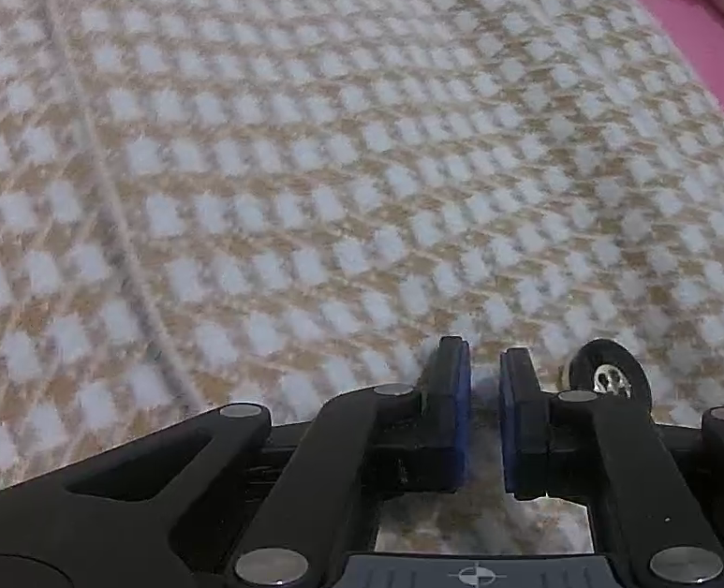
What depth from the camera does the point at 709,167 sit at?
0.211 meters

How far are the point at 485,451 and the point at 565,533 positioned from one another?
2.6 cm

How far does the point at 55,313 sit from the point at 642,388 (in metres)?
0.142

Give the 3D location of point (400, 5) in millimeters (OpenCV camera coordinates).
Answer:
(11, -95, 218)

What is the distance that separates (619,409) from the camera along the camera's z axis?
97mm

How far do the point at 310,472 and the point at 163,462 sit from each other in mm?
20

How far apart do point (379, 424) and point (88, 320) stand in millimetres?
62

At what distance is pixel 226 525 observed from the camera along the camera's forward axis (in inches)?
3.28

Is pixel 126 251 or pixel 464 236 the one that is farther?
pixel 464 236

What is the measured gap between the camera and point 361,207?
0.545ft

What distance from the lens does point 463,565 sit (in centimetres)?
6.6

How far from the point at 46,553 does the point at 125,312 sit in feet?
0.231

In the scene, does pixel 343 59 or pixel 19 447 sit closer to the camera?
pixel 19 447

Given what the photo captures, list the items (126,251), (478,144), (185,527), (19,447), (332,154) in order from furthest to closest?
1. (478,144)
2. (332,154)
3. (126,251)
4. (19,447)
5. (185,527)

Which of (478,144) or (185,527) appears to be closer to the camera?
(185,527)

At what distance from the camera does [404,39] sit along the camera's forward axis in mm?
208

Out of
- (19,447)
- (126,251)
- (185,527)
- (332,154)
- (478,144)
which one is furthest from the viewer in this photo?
(478,144)

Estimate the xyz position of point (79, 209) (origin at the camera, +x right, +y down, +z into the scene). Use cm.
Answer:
(-5.9, -1.5, 13.5)

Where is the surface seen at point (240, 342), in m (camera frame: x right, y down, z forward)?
(-0.024, 0.010, 0.136)

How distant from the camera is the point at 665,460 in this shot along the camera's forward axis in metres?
0.081

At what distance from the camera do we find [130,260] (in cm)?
13.3

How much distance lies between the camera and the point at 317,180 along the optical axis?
0.164 m

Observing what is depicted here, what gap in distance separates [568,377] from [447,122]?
0.082 meters
